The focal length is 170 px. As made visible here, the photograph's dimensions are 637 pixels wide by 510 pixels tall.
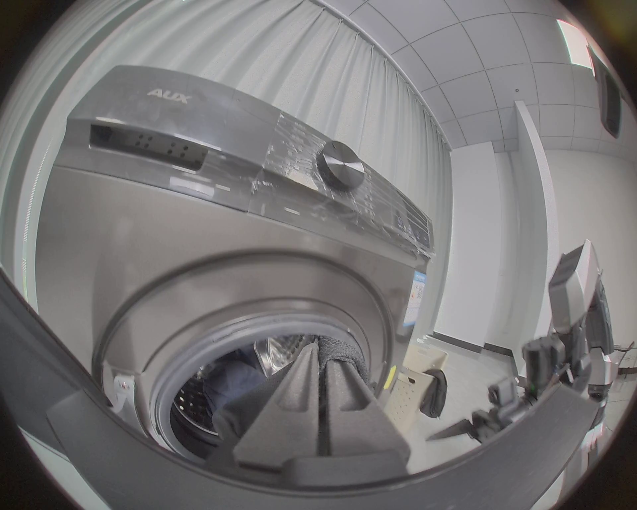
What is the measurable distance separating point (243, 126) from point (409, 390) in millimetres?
900

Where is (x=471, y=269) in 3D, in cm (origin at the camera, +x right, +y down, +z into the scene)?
(190.8, 18.9, 169.6)

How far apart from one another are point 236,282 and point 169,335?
8.2 centimetres

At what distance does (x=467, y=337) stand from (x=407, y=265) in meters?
2.340

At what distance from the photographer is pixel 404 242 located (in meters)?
0.267

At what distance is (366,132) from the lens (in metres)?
0.976

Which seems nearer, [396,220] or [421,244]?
[396,220]

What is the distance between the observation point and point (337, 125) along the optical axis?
844mm

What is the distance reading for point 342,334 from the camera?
216mm

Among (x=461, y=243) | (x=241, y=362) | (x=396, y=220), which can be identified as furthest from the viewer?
(x=461, y=243)

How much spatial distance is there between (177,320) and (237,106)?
0.666ft

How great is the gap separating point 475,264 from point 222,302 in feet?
8.365

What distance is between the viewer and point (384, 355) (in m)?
0.290

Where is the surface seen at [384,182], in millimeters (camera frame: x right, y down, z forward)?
(102, -110, 244)

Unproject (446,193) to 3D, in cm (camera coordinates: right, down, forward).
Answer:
(169.1, -79.8, 186.9)

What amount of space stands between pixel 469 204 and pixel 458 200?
6.87 inches

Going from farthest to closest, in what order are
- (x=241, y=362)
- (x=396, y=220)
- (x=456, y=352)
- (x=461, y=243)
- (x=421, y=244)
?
(x=461, y=243)
(x=456, y=352)
(x=241, y=362)
(x=421, y=244)
(x=396, y=220)

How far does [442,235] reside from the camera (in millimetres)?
1770

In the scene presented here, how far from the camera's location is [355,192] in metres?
0.198

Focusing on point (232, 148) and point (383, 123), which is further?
point (383, 123)

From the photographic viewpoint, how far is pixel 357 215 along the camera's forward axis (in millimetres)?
200

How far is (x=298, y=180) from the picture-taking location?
0.501 feet

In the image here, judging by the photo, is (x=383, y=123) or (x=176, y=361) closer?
(x=176, y=361)
